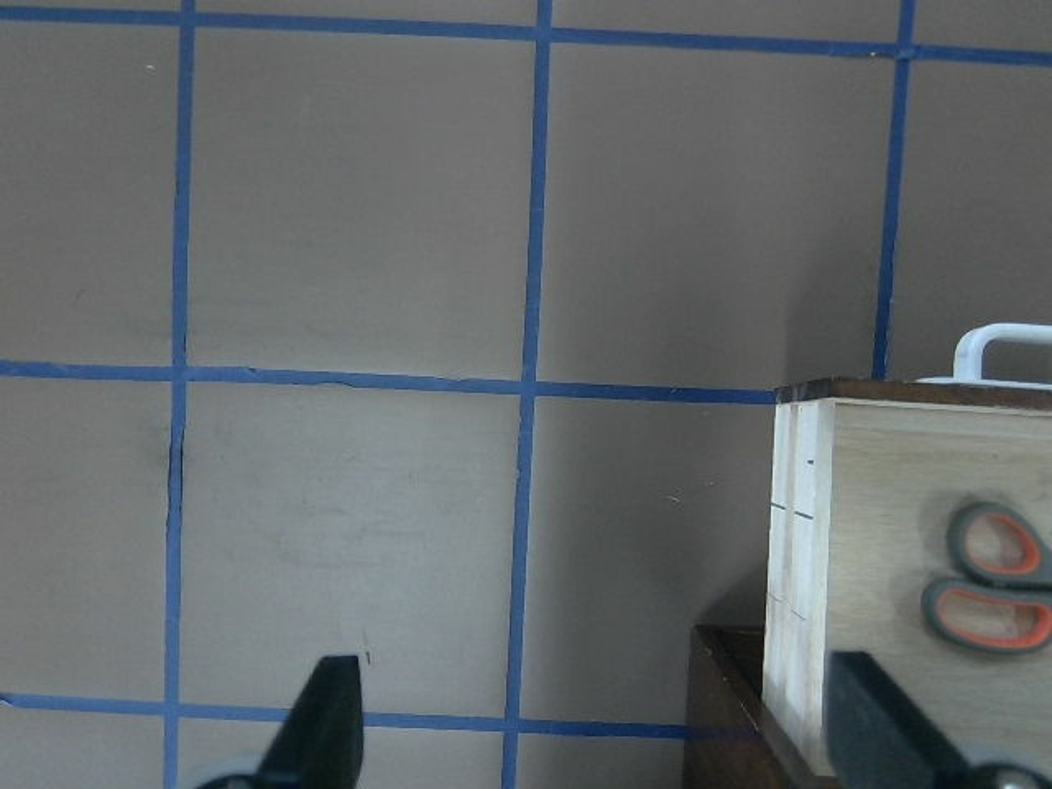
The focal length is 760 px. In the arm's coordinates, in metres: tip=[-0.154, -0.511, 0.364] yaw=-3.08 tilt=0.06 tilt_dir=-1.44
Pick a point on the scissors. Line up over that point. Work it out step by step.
Scissors: at (995, 612)
Spot straight below the gripper: (551, 455)
Offset right in the picture ~ 0.236 m
Offset up in the picture ~ -0.072 m
Picture right, in the arm's axes = (cos(yaw), sin(yaw)) = (cos(-3.08), sin(-3.08)) = (-0.998, -0.062)
Picture up, in the arm's axes = (-sin(yaw), cos(yaw)) = (0.062, -0.998)
Move = offset right * picture right + offset up * picture up = 0.236 * (-0.998, -0.062) + (-0.072) * (0.062, -0.998) = (-0.240, 0.057) m
Target = tip + move = (-0.154, -0.511) + (-0.240, 0.057) = (-0.394, -0.454) m
Distance to move = sqrt((-0.240)**2 + 0.057**2) = 0.247 m
Lined up to begin with (within 0.02 m)? 0.247 >= 0.02, so no
